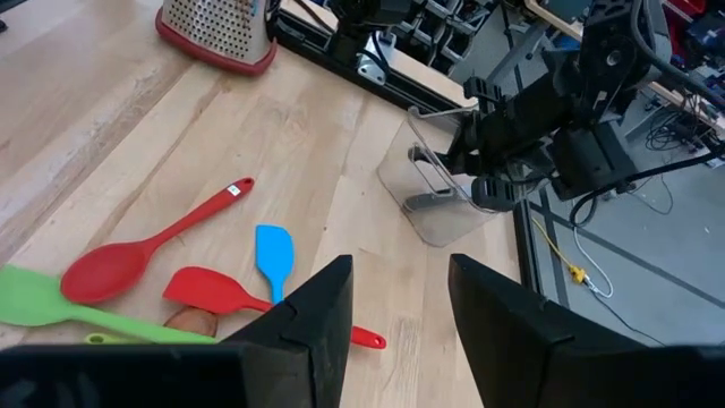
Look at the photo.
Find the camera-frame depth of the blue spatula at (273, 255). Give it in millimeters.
382
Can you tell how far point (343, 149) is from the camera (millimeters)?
528
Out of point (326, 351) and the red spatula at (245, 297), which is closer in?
point (326, 351)
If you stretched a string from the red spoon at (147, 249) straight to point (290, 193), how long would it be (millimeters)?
168
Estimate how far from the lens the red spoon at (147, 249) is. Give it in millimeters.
320
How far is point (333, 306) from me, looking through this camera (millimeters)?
73
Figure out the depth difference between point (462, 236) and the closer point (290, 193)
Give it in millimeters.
90
